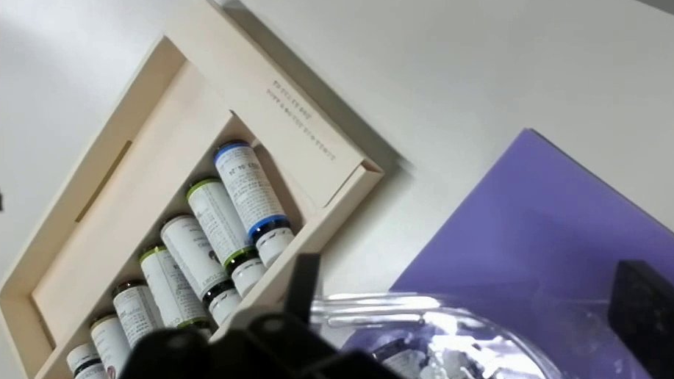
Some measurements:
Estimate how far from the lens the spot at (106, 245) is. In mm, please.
That's 400mm.

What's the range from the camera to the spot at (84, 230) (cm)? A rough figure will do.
Around 42cm.

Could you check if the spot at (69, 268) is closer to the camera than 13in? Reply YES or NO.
NO

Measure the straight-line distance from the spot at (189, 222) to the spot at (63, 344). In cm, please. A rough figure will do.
Roughly 13cm in a straight line.

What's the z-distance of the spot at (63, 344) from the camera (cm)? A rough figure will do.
Estimated at 37cm.

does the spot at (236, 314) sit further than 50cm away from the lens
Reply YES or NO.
NO

